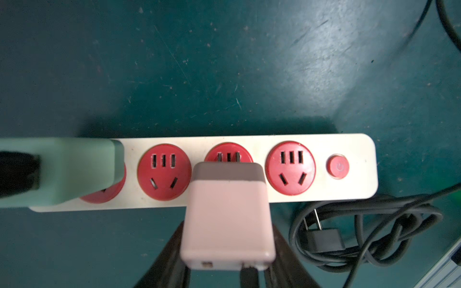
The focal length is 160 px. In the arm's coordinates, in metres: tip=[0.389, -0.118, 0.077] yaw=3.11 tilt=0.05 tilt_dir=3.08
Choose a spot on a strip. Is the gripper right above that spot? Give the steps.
Strip: pixel (324, 149)
Going straight down, the gripper lands at: (224, 163)
Error right in the picture ≈ 0.080 m
Error up in the picture ≈ 0.022 m
Picture right, in the arm's axes = (cos(yaw), sin(yaw)) = (cos(3.11), sin(3.11)) = (-1.000, 0.032)
Picture up, in the arm's axes = (-sin(yaw), cos(yaw)) = (-0.032, -1.000)
Move = error right × picture right + error up × picture up = 0.080 × (-1.000, 0.032) + 0.022 × (-0.032, -1.000) = (-0.081, -0.019) m
Goal = tip + move = (0.389, -0.118) + (-0.081, -0.019) = (0.308, -0.137) m
Length of the move = √((-0.081)² + (-0.019)²) = 0.083 m
Lined up (within 0.02 m)? 0.083 ≥ 0.02, so no
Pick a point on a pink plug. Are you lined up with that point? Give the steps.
Pink plug: pixel (226, 211)
Going straight down, the gripper lands at: (224, 163)
Error right in the picture ≈ -0.002 m
Error up in the picture ≈ 0.026 m (measured in the arm's xy plane; from this camera angle, the point appears below the landing spot)
Picture right, in the arm's axes = (cos(yaw), sin(yaw)) = (cos(3.11), sin(3.11)) = (-1.000, 0.032)
Picture up, in the arm's axes = (-sin(yaw), cos(yaw)) = (-0.032, -1.000)
Move = error right × picture right + error up × picture up = -0.002 × (-1.000, 0.032) + 0.026 × (-0.032, -1.000) = (0.001, -0.026) m
Goal = tip + move = (0.389, -0.118) + (0.001, -0.026) = (0.390, -0.144) m
Length of the move = √(0.001² + (-0.026)²) = 0.026 m
Lined up (within 0.02 m)? 0.026 ≥ 0.02, so no
